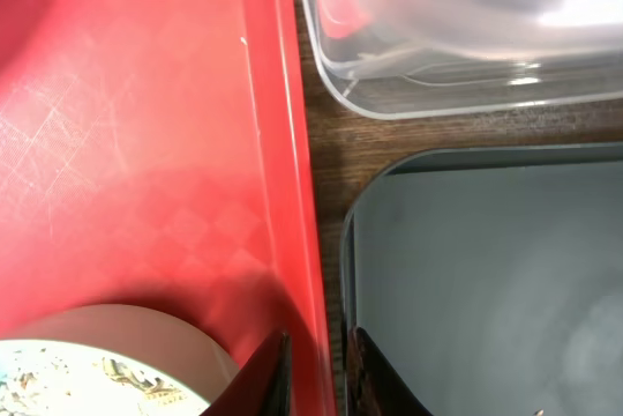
Question: How far should you strafe to line up with the bowl at (126, 335)?
[A] left: 5.9 centimeters
[B] right: 5.9 centimeters
Answer: [A] left: 5.9 centimeters

Question: How far forward, along the gripper's axis, is the bowl at (126, 335) from the tips of the jaws?
Answer: 1.6 centimeters

